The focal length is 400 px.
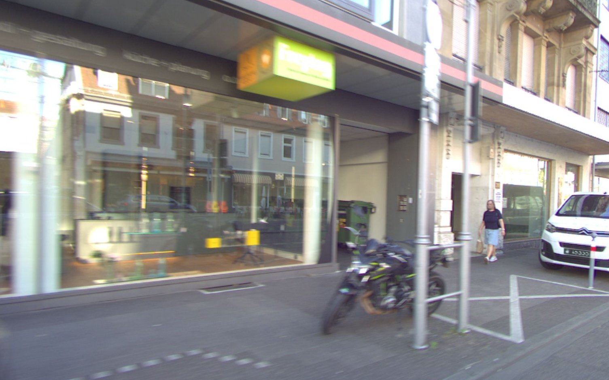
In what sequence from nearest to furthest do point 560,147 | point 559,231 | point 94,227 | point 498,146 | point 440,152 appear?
1. point 94,227
2. point 559,231
3. point 440,152
4. point 498,146
5. point 560,147

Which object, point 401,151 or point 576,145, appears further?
point 576,145

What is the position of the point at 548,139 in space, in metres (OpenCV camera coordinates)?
(8.69, -1.73, 13.94)

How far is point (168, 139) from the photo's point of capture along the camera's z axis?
38.2 feet

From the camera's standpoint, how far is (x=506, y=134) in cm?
1164

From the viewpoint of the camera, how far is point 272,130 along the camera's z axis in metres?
9.85

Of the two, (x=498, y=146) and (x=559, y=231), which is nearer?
(x=559, y=231)

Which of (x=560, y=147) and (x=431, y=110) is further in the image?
(x=560, y=147)

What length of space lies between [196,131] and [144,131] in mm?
1410

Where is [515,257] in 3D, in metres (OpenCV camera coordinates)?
(5.68, 1.75, 10.50)

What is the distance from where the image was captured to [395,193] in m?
9.79

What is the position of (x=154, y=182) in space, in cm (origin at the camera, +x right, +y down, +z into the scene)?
(-394, -17, 1079)

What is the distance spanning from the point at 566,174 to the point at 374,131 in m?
11.6

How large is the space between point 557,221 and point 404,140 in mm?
3867

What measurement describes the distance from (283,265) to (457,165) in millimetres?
6296

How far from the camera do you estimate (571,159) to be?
1521cm

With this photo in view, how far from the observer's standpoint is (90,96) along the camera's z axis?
7.43 m

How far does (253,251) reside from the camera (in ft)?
28.0

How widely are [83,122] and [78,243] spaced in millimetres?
3858

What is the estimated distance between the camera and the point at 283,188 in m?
14.3

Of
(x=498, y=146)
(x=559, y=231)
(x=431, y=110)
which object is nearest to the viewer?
(x=431, y=110)

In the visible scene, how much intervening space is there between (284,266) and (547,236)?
6120 millimetres

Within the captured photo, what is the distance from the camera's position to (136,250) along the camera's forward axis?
8270 millimetres
